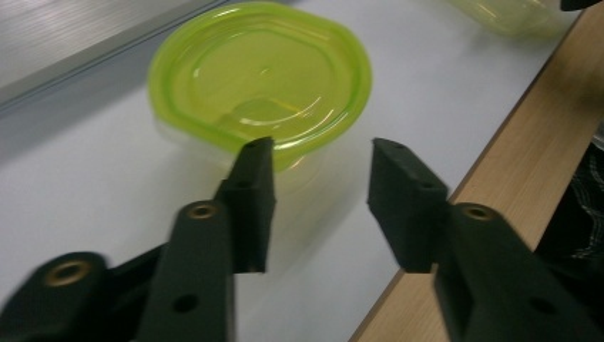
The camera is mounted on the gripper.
The actual distance between the spot at pixel (398,225) and the spot at pixel (220,34) is close to 5.8 in.
The spot at pixel (220,34) appears at a camera distance of 6.9 in.
The spot at pixel (398,225) lies at roughly 3.5 in from the camera.
Comparing how far the spot at pixel (16,244) and the spot at pixel (376,80) are from the camera, the farther is the spot at pixel (376,80).
